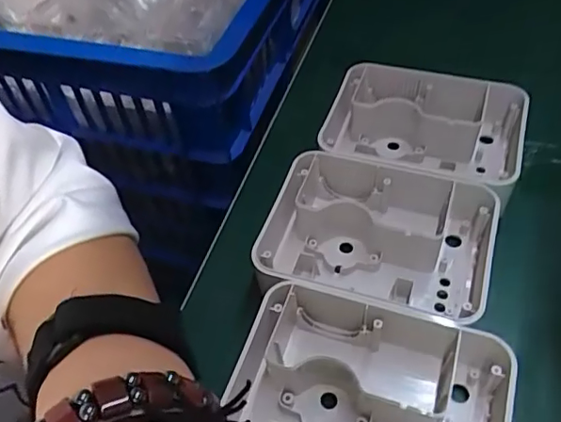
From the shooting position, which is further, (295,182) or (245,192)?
(245,192)

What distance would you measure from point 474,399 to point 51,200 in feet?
0.77

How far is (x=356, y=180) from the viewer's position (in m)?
0.36

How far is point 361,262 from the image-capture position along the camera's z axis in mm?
331

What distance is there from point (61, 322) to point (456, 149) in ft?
0.93

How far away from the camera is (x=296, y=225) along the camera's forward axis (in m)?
0.36

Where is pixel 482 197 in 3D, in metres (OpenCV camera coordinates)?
(0.121, -0.008, 0.323)

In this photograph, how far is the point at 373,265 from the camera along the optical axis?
330 mm

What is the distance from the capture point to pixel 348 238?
1.148 ft

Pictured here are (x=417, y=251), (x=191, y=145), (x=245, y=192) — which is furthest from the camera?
(x=245, y=192)

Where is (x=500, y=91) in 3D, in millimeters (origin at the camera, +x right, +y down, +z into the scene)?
(155, -84, 379)

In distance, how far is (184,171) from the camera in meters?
0.47

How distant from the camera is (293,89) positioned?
482mm

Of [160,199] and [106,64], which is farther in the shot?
[160,199]

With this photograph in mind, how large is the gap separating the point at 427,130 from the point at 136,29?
0.938ft

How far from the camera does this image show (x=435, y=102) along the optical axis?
0.40 meters

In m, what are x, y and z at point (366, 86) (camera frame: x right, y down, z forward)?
(0.066, -0.095, 0.411)

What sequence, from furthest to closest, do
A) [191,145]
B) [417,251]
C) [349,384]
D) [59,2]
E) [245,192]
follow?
1. [59,2]
2. [245,192]
3. [191,145]
4. [417,251]
5. [349,384]

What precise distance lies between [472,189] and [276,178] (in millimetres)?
177

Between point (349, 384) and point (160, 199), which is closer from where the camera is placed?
point (349, 384)

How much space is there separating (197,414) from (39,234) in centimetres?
12.9

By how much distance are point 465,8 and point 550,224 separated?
1.337ft

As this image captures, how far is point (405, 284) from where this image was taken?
0.31 meters
